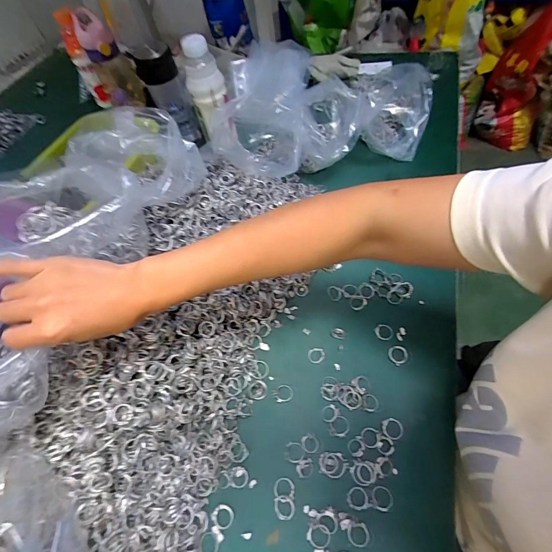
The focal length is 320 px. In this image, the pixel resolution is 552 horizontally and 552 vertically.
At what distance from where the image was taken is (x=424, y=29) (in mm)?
1409

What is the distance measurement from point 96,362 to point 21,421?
0.303ft

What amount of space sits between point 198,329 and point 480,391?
0.31m

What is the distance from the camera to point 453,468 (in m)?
0.35

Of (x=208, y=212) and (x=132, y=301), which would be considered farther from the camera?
(x=208, y=212)

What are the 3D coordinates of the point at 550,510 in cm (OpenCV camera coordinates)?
(16.2, 13.8, 18.7)

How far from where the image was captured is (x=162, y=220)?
44.7 cm

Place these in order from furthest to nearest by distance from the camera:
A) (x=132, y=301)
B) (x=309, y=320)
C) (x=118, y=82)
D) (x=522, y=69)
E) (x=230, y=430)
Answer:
(x=522, y=69) → (x=118, y=82) → (x=309, y=320) → (x=230, y=430) → (x=132, y=301)

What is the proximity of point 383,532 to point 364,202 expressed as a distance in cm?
32.0

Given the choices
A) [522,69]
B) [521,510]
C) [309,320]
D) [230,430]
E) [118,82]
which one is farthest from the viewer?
[522,69]

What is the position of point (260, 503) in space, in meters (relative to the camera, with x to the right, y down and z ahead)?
(-0.017, 0.243, 0.340)

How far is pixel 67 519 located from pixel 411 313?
460 millimetres

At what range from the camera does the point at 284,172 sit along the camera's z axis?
1.712ft

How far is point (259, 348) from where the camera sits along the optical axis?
0.43 meters

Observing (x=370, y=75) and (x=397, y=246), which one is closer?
(x=397, y=246)

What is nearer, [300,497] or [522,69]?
[300,497]

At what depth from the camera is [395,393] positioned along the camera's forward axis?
0.38 meters

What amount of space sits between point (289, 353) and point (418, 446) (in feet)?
0.59

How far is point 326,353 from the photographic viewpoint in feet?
1.37

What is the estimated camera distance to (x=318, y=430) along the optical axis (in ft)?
1.21

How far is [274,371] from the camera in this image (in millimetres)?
413

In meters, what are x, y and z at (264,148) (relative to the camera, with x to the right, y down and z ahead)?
(-0.023, -0.256, 0.638)

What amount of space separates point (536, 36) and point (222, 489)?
1.81 meters
